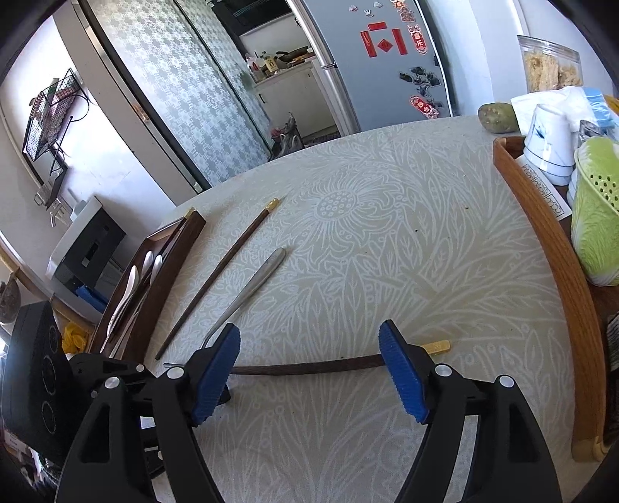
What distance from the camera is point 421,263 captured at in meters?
0.159

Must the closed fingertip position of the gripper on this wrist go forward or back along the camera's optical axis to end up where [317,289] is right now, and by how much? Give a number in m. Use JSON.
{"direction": "forward", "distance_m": 0.057}

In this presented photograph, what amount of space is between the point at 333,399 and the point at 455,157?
0.270 metres

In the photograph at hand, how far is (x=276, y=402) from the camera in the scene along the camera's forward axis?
137 millimetres

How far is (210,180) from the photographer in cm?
103.5

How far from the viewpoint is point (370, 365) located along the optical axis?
0.427 ft

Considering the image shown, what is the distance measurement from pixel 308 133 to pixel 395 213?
6.883 ft

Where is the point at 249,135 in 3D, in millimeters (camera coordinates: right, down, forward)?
(-427, -902, 1496)

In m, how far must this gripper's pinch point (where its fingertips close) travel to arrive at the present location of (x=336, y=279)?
0.063

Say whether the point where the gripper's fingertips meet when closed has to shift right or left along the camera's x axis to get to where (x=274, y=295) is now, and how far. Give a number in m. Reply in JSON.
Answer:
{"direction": "left", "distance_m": 0.030}

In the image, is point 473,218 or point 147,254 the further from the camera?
point 147,254

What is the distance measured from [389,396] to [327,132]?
7.274 ft

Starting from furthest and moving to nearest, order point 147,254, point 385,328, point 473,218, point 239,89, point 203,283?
point 239,89
point 147,254
point 203,283
point 473,218
point 385,328

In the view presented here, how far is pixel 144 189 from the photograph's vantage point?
2.273 feet

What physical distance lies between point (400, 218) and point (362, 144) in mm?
182

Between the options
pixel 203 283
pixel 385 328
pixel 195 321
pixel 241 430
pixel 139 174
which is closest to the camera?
pixel 385 328

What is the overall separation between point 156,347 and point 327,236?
0.234 meters

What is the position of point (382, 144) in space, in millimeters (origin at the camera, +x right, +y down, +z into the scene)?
(105, -166, 297)

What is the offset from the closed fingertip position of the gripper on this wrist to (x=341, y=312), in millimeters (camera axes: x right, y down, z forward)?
(21, 0, 34)

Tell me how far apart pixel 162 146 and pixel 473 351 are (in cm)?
106.2

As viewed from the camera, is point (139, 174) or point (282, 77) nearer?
point (139, 174)

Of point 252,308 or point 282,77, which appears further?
point 282,77

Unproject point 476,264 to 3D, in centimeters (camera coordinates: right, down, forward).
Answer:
(11.8, 0.2, 13.7)

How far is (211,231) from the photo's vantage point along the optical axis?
338 mm

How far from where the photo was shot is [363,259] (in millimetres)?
186

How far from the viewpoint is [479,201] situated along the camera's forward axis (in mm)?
167

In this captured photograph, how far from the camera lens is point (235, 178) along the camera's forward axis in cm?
44.8
